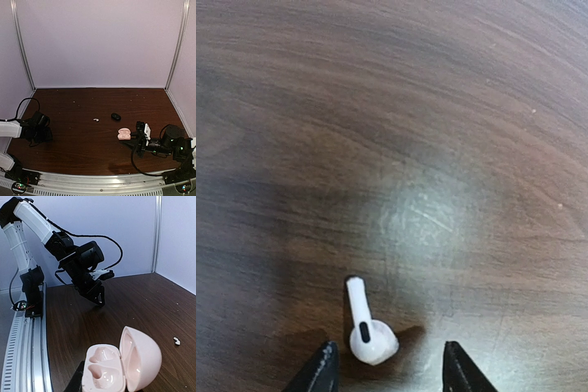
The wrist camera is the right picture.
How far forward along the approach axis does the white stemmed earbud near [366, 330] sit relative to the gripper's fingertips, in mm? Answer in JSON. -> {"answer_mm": 9}
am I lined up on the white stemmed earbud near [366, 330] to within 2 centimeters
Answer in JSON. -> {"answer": true}
